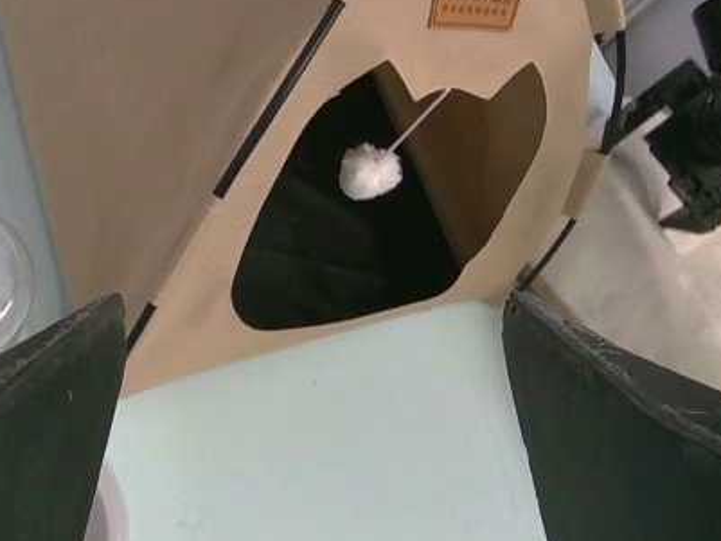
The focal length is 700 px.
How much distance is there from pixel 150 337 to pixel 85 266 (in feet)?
0.27

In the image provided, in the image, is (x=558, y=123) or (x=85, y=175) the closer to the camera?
(x=85, y=175)

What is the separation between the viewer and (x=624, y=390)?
0.09 metres

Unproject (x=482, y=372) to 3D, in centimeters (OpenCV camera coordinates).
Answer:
(10.9, 9.0, 64.6)

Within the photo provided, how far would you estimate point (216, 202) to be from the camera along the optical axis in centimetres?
34.0

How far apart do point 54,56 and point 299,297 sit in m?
0.26

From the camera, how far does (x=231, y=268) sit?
0.40 metres

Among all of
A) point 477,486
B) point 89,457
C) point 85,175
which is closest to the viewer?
point 89,457

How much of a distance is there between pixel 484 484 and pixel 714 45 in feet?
1.33

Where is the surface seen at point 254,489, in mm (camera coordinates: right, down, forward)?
(-75, 152, 497)

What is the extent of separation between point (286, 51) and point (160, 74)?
0.338ft

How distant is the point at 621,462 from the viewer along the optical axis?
94mm

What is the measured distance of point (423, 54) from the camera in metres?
0.39

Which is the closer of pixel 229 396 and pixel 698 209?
pixel 229 396

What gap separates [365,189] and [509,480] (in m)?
0.29

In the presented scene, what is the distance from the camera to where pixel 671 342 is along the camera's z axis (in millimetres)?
634

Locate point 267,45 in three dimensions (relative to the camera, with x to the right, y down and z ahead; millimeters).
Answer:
(-46, -111, 335)

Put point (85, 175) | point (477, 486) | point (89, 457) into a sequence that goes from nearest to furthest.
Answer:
point (89, 457) → point (85, 175) → point (477, 486)

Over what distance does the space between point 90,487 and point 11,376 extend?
0.04 metres

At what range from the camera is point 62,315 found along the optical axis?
48.1 cm

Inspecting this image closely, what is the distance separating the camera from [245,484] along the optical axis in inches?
19.48

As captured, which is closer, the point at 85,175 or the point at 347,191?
the point at 85,175

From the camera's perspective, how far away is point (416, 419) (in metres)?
0.59
